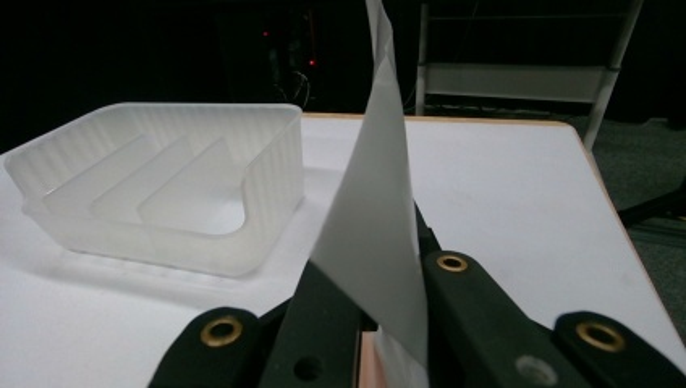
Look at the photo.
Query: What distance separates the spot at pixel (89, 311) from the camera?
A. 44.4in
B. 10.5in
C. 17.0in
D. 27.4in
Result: B
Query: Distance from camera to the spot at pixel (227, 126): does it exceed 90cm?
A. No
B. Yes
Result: A
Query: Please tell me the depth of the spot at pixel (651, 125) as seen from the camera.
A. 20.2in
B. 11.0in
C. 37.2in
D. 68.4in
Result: D
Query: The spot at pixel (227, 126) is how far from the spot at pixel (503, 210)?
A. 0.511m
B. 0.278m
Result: B
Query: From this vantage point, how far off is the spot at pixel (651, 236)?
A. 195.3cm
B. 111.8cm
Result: B
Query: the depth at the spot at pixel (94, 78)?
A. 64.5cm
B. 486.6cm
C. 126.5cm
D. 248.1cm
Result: C
